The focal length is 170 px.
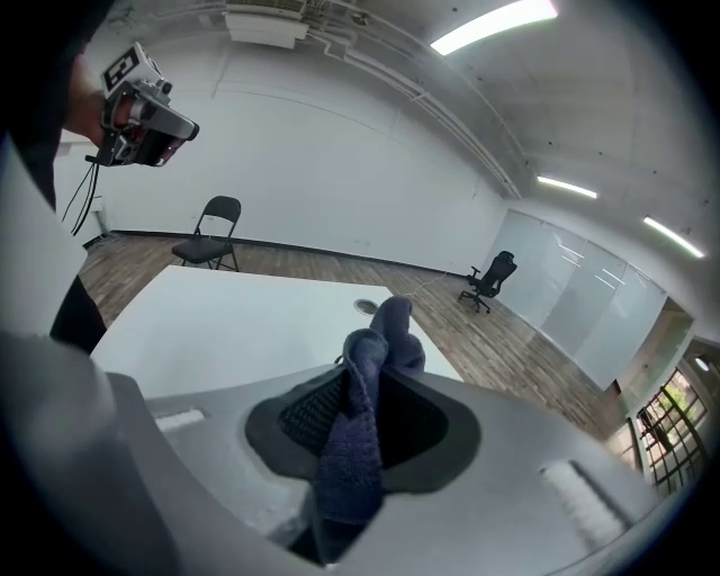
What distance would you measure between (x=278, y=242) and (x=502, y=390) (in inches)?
127.31

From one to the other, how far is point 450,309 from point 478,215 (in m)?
2.634

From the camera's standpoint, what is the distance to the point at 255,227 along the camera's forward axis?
2.131m

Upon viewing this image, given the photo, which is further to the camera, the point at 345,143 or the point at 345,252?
the point at 345,252

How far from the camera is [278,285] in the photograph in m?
0.359

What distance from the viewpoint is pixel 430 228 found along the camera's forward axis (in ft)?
10.247

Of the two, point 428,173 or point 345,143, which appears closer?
point 345,143

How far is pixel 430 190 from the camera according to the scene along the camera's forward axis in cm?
269.1

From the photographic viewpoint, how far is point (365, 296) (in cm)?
43.5

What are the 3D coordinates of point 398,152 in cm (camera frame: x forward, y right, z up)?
(219.4, 51.8, 204.2)

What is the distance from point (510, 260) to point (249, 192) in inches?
152.38

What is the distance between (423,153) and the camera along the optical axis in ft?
7.530

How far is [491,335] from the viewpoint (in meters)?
1.935

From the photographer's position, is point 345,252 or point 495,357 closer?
point 495,357

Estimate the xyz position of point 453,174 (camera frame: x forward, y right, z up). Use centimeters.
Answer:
(264.1, 166.4, 207.0)

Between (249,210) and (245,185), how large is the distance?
35.6 cm

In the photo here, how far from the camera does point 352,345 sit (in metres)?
0.096
